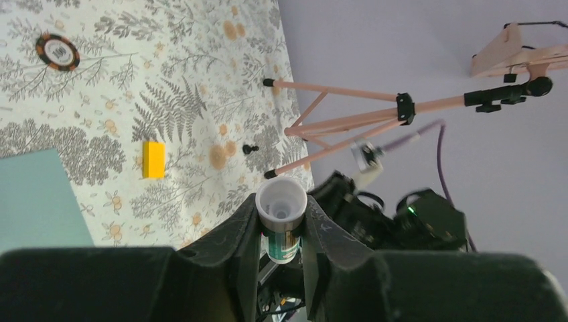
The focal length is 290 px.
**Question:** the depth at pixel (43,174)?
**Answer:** Close to 29.5cm.

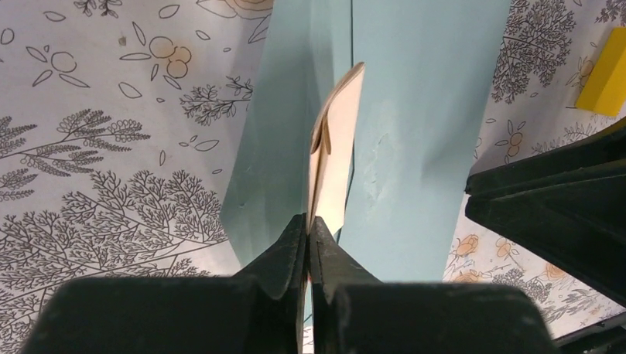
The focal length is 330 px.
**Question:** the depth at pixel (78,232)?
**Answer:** Close to 15.4cm.

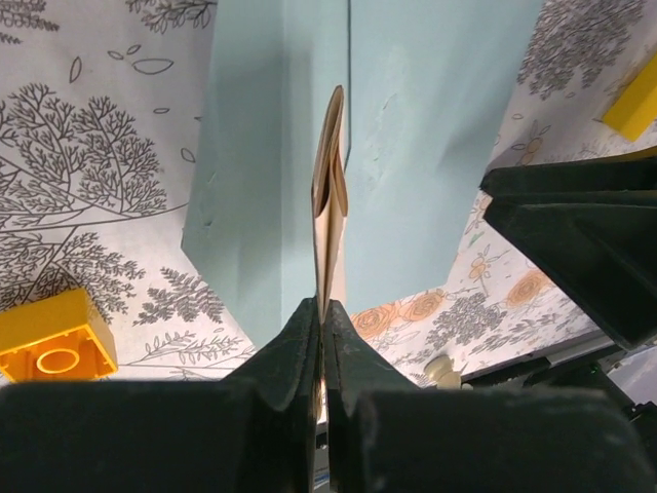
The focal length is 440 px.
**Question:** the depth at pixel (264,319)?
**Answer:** Close to 22.6cm.

